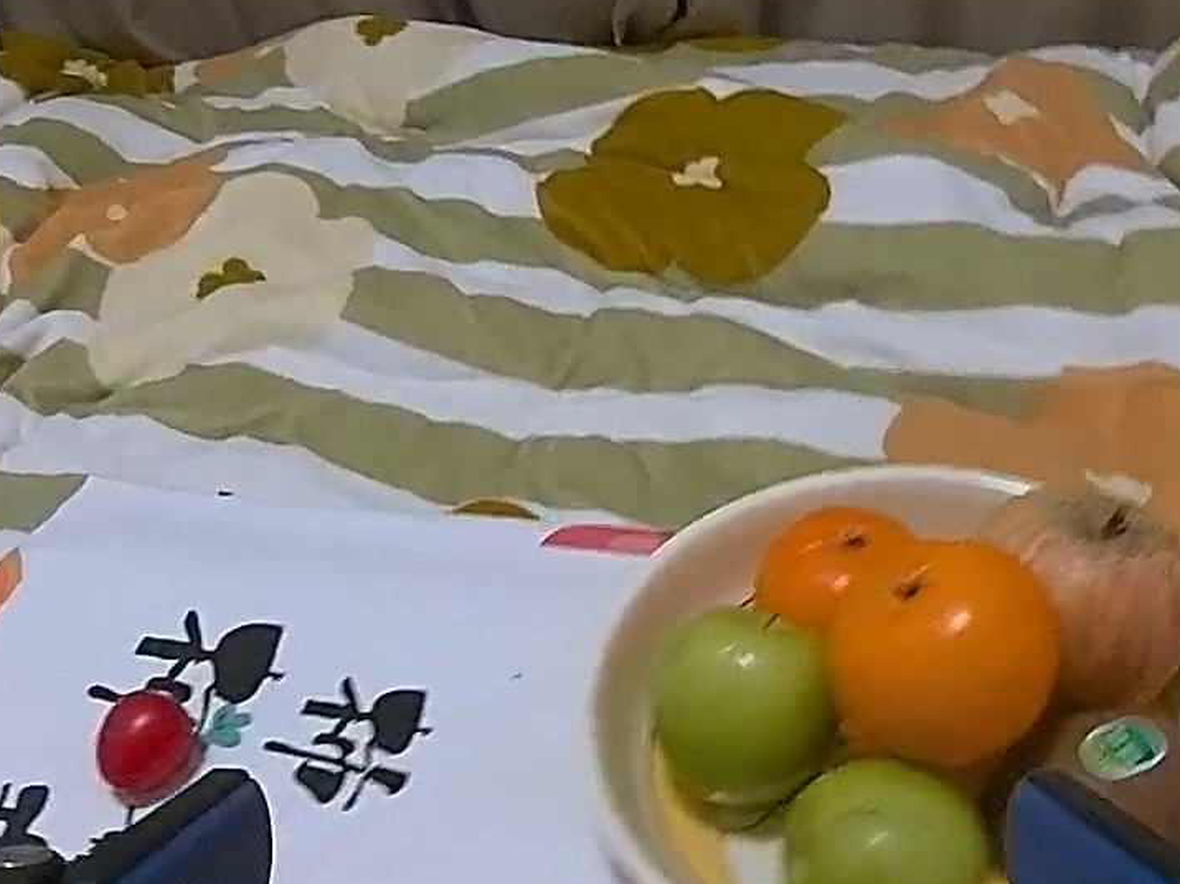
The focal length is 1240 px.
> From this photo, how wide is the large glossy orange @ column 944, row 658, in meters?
The width across the large glossy orange @ column 944, row 658 works out to 0.058 m.
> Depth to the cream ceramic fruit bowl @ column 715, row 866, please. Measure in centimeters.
The z-distance from the camera to the cream ceramic fruit bowl @ column 715, row 866 is 33.3 cm.
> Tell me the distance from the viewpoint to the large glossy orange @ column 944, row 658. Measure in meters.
Along the camera's viewing axis, the large glossy orange @ column 944, row 658 is 0.289 m out.
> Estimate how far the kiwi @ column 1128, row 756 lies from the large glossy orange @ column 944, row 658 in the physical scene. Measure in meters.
Going straight from the large glossy orange @ column 944, row 658 to the kiwi @ column 1128, row 756 covers 0.061 m.
